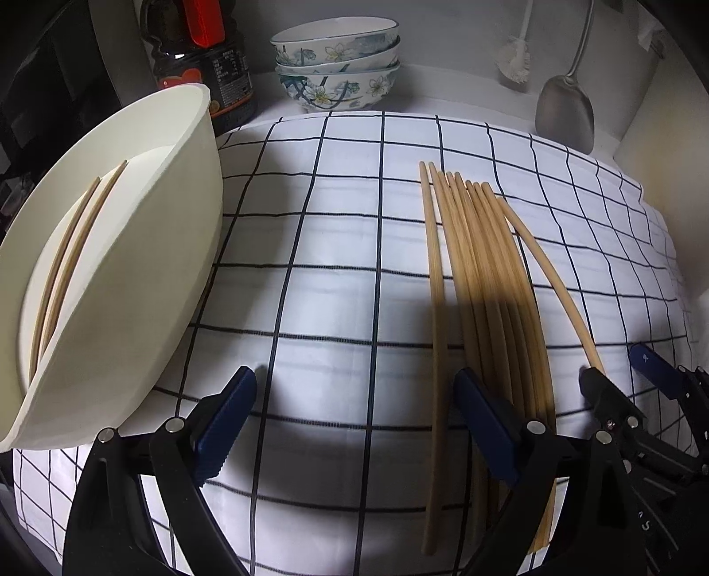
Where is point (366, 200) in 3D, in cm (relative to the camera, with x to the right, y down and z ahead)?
(0.8, -6.1, 16.6)

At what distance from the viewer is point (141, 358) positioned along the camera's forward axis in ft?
0.28

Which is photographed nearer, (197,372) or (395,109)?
(197,372)

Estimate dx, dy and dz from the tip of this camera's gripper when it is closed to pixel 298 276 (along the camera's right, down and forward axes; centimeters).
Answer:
(-2.9, -4.5, 1.0)

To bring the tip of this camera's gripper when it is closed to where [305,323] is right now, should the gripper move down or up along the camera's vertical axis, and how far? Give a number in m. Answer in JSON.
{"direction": "up", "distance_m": 0.022}

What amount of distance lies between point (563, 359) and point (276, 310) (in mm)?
160

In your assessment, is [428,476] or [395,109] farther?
[395,109]

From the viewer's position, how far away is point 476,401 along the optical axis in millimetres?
89

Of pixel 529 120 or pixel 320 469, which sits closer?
pixel 320 469

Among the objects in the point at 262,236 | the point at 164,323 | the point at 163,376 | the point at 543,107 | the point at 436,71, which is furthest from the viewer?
the point at 436,71

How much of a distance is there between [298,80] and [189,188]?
0.16 meters

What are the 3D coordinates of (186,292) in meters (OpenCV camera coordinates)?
(-0.076, -0.002, 0.106)

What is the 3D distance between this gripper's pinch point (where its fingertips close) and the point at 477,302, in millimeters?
71

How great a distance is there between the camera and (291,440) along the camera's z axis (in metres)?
0.10

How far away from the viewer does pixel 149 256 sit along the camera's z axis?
2.85 inches

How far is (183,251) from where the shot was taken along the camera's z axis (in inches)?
3.76

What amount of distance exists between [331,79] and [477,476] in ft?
0.90

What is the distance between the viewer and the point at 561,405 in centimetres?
10.6

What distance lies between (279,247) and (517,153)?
0.698 feet

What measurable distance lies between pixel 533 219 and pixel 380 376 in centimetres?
15.9

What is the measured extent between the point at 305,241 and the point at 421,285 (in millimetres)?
69

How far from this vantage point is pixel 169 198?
75 millimetres

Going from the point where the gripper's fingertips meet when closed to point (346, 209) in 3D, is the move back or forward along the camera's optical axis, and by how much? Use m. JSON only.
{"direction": "forward", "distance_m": 0.032}

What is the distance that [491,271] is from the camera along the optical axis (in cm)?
13.9

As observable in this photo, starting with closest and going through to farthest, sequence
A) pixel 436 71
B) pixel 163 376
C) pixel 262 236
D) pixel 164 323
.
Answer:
pixel 164 323 < pixel 163 376 < pixel 262 236 < pixel 436 71

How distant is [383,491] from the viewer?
0.09 metres

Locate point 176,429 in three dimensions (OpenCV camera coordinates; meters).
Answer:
(-0.056, 0.042, 0.064)
